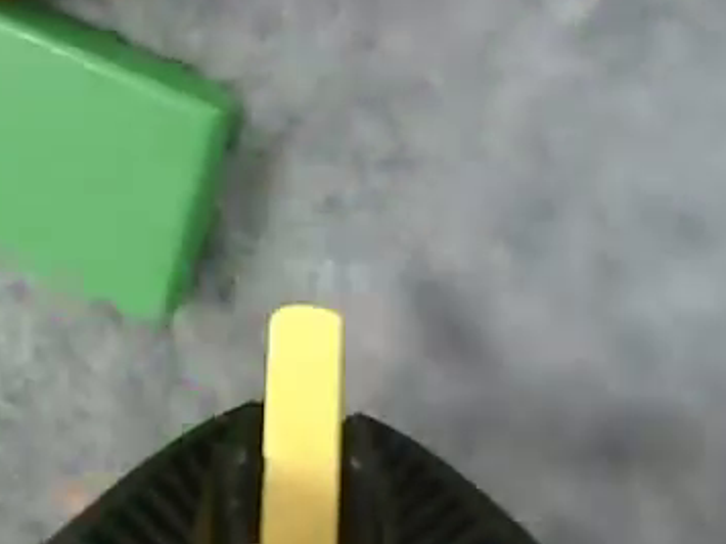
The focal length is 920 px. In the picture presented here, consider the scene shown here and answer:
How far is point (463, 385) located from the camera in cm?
13.9

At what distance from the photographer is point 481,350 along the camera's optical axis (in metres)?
0.14

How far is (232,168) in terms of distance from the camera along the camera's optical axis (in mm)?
129

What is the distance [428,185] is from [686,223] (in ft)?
0.11

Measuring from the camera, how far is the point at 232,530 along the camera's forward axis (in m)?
0.11

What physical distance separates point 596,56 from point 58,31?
67 millimetres

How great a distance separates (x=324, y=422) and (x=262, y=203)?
33 millimetres

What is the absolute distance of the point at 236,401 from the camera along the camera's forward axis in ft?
0.49

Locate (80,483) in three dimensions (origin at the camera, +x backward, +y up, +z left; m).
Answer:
(-0.163, -0.038, 0.050)

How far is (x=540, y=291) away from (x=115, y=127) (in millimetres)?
61

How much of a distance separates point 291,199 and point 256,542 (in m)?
0.05

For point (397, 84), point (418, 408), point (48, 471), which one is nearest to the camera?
point (397, 84)

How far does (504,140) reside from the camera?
120 millimetres

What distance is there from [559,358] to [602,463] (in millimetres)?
20

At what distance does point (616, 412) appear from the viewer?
0.449 ft

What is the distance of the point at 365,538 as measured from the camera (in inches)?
4.55

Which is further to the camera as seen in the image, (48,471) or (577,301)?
(48,471)

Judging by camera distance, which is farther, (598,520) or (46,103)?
(598,520)

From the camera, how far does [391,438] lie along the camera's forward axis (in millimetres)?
123

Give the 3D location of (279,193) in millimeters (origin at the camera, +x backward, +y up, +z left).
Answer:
(-129, 11, 12)

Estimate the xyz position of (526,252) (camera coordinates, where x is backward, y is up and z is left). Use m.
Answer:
(-0.127, 0.003, -0.023)

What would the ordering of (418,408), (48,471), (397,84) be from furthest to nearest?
(48,471) → (418,408) → (397,84)

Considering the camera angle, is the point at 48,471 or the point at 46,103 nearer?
the point at 46,103
